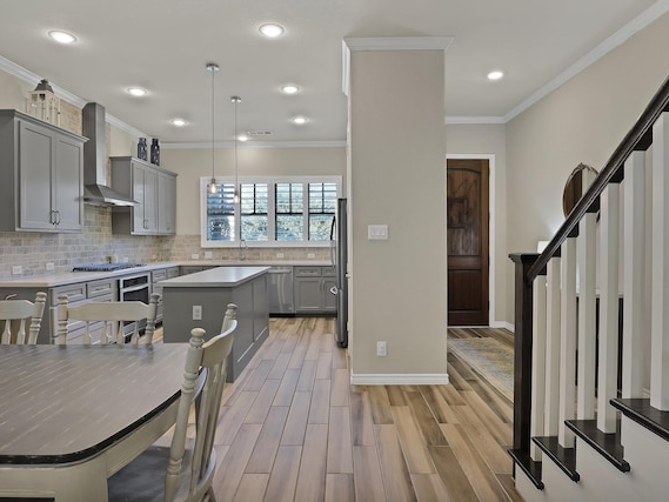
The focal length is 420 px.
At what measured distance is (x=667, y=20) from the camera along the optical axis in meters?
2.98

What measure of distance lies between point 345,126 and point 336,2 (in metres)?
3.25

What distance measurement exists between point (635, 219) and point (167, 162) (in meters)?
6.96

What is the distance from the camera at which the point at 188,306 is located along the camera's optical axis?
3545 mm

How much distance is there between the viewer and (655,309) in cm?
124

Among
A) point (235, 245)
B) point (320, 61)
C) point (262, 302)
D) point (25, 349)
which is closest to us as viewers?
point (25, 349)

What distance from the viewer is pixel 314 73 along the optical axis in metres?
4.20

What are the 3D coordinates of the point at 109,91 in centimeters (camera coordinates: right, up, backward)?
(-249, 177, -461)

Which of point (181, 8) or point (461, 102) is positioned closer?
point (181, 8)

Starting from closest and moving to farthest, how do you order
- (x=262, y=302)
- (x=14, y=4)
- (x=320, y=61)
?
(x=14, y=4)
(x=320, y=61)
(x=262, y=302)

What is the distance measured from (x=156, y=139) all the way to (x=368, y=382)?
17.1ft

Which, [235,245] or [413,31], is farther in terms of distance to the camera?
[235,245]

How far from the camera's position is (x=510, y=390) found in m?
3.38

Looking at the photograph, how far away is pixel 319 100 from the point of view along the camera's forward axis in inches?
198

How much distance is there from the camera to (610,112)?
358 cm

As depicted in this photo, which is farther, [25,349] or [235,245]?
[235,245]

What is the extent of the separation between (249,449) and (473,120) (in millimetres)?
4879

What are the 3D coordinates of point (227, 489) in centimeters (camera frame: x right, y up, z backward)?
(-51, -114, -201)

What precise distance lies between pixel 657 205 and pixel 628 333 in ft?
1.35

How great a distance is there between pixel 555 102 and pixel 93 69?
15.3 ft

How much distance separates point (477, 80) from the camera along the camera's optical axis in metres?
4.38

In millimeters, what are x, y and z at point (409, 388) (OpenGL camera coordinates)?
(613, -1124, -3453)

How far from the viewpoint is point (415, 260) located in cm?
353
